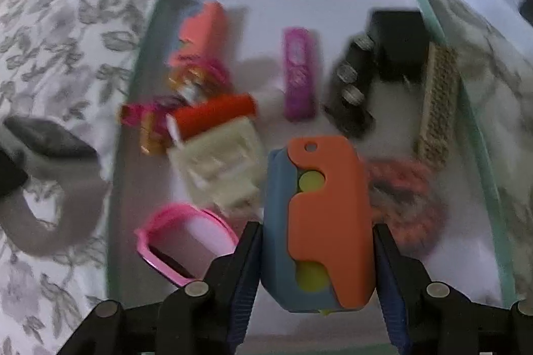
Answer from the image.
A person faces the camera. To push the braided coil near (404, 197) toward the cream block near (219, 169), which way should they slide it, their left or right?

Right

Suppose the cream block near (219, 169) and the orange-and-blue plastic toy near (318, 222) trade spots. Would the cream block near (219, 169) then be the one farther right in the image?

Yes

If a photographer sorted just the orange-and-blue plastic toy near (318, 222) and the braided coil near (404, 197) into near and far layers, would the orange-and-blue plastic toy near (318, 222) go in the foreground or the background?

The foreground

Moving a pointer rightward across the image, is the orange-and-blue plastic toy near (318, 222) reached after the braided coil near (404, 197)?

No

